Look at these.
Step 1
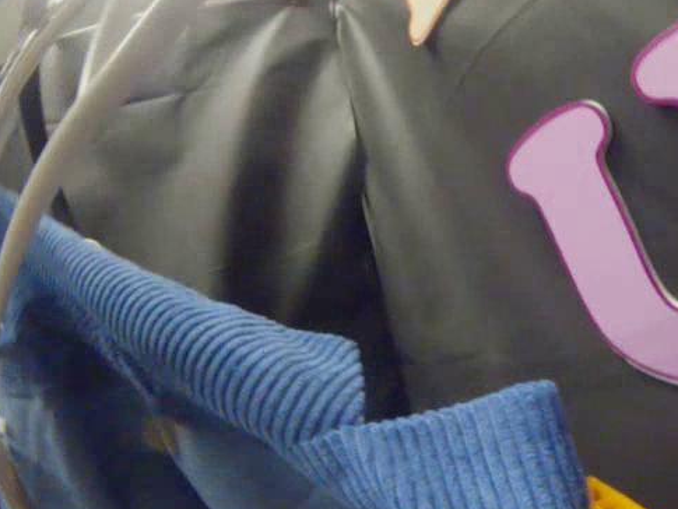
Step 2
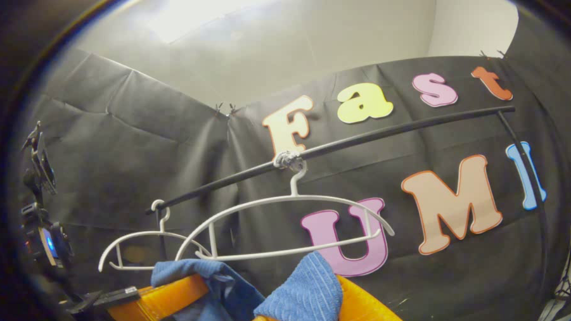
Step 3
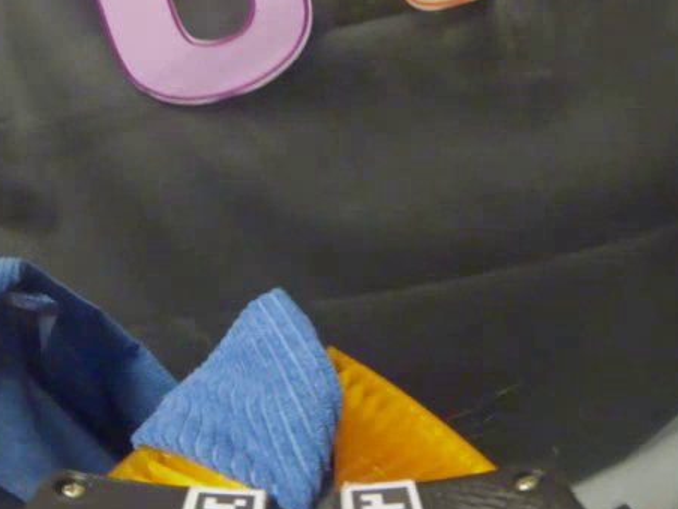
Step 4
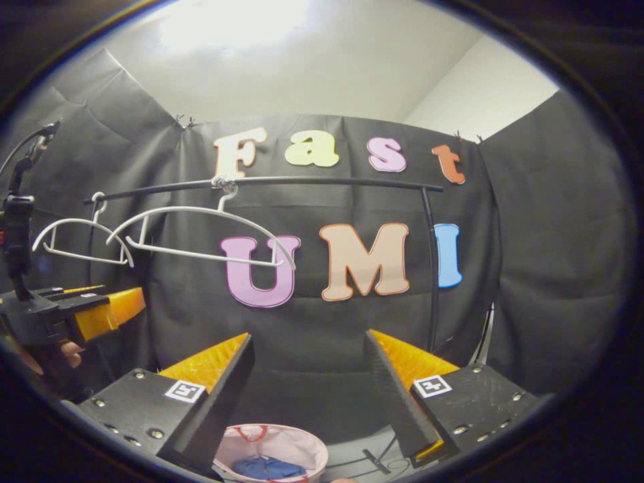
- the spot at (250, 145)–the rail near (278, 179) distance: 626 mm
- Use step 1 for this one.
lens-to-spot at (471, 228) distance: 465 mm
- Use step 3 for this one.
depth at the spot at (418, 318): 559 mm
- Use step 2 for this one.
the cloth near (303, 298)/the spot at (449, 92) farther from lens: the spot at (449, 92)
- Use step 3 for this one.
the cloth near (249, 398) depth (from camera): 111 mm
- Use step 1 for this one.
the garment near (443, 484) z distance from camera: 97 mm
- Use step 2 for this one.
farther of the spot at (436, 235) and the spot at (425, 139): the spot at (425, 139)
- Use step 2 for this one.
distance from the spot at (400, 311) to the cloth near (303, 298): 640 mm
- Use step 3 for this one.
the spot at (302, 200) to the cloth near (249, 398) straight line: 424 mm
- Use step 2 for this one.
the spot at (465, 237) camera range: 404 mm
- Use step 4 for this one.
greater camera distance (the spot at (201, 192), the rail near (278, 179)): the spot at (201, 192)
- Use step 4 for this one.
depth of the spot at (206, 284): 711 mm
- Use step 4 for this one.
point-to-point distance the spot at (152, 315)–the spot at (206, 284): 310 mm
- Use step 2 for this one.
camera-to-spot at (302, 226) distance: 704 mm
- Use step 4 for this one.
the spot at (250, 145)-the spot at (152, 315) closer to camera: the spot at (152, 315)
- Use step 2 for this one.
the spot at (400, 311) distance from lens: 388 mm
